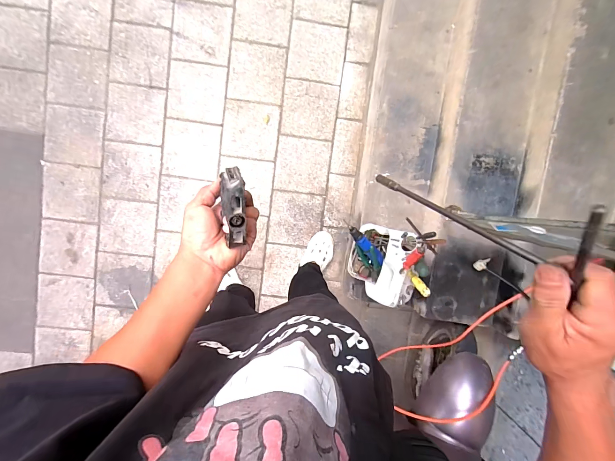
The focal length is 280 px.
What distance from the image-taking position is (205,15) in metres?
1.210

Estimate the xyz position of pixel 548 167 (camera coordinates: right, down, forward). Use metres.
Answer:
(0.766, -0.202, 0.904)

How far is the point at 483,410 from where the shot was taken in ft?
2.900

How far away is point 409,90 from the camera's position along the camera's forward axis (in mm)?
1090

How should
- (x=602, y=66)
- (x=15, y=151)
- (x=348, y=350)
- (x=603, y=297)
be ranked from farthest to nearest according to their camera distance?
(x=15, y=151)
(x=602, y=66)
(x=348, y=350)
(x=603, y=297)

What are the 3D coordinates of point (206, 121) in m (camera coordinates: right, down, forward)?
(-0.442, -0.479, 1.252)

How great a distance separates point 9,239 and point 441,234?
1.788m

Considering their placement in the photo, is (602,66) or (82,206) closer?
(602,66)

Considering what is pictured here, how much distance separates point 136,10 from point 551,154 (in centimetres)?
165.6

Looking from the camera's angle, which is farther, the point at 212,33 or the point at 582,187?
the point at 212,33

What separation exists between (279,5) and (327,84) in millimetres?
378

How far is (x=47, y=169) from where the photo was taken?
1.211m

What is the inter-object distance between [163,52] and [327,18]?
2.352 feet

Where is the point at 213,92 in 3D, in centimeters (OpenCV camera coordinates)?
(-41.3, -60.5, 124.3)

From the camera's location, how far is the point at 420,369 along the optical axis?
116.2 centimetres

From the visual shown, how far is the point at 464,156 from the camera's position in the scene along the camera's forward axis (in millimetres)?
1008

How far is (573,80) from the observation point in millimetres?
872

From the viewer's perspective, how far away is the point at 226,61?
1230 millimetres

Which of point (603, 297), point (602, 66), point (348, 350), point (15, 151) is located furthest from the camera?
point (15, 151)

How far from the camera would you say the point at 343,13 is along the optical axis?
4.019 ft

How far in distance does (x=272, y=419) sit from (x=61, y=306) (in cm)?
152.5

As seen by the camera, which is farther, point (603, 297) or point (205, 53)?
point (205, 53)

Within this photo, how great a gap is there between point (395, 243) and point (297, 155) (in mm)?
657
